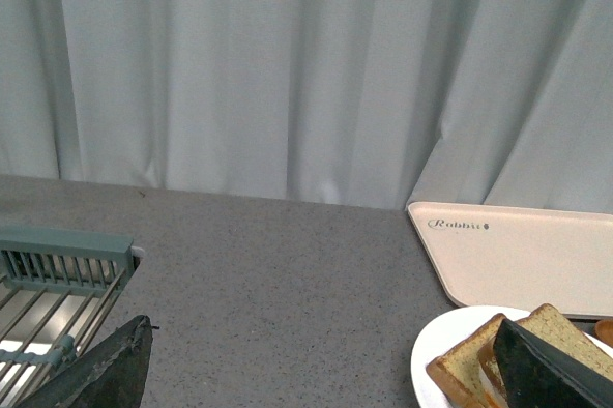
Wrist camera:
Input: What is the forward (approach-axis) distance from the jaw tips to the plate @ (x=438, y=398)? Round it.
Output: Estimated 0.17 m.
Input: how far left or right do the fingers have to go to be in line with the plate @ (x=438, y=398)
Round it.
Output: 0.13 m right, more or less.
Input: Up or down from the gripper's aim in the wrist cam: how far to the plate @ (x=438, y=398)? Round it.
Output: 0.22 m down.
